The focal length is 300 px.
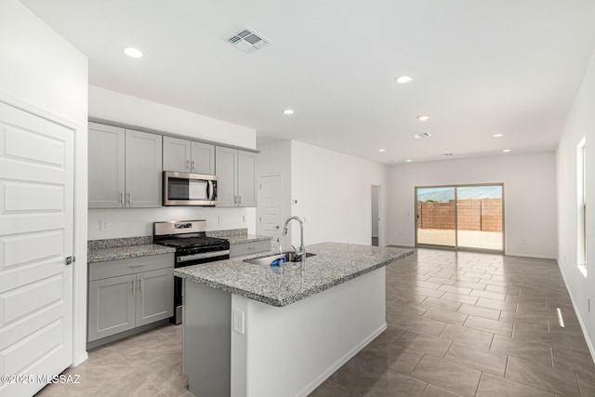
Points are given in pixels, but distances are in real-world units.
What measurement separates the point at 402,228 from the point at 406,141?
4.34 meters

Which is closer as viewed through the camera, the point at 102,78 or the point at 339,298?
the point at 339,298

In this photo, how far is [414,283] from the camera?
17.1 feet

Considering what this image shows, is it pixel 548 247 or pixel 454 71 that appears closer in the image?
pixel 454 71

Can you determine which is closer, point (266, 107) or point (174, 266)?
point (174, 266)

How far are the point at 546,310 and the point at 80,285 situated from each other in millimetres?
5316

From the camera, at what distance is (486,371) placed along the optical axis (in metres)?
2.51

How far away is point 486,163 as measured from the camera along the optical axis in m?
8.30

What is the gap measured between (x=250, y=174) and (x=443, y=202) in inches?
266

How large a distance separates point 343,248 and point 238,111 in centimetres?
238

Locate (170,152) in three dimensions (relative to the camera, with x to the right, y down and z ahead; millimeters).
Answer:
(-1580, -567, 3752)

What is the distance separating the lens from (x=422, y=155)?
800 cm

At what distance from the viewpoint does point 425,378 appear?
240 cm

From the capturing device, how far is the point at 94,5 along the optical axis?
1.98 m

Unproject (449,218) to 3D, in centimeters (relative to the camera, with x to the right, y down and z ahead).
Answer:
(454, 58, 901)

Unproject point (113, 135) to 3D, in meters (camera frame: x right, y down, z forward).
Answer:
(-1.97, -0.68, 3.23)

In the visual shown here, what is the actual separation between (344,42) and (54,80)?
2.26 m

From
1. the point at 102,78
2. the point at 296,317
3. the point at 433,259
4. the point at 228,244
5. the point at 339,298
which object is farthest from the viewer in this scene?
the point at 433,259

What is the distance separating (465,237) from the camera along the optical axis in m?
8.76

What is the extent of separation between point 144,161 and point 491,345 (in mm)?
4165

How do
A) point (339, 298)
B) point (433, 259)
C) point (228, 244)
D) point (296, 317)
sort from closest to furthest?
point (296, 317) → point (339, 298) → point (228, 244) → point (433, 259)

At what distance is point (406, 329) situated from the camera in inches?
131

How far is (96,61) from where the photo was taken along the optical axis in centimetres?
275
